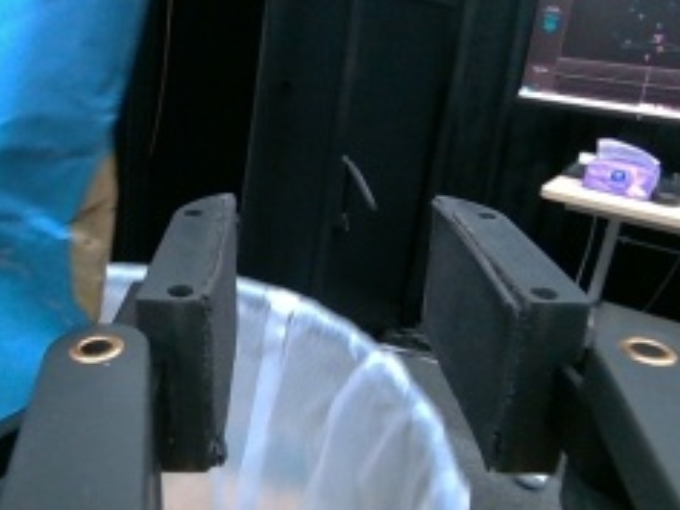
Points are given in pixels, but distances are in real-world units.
What is the distance between point (329,194) and point (413,110), measured point to point?
=> 0.47 m.
What is the distance between point (612,87) and point (623,292), measured point to point?
=> 0.58 m.
What is the distance between point (525,433) and point (171,321), measured point to point?
=> 0.05 m.
camera to point (623,292) distance pls
=> 1.86 m.
How much distance separates the camera from point (283,180)?
=> 1.61 m.
Distance from camera: which is greater, point (525,433) or point (413,110)?
=> Point (413,110).
Check which of point (329,194) and point (171,321) is farther from the camera.
=> Point (329,194).
depth from camera for point (612,87)
=> 1.64 m.
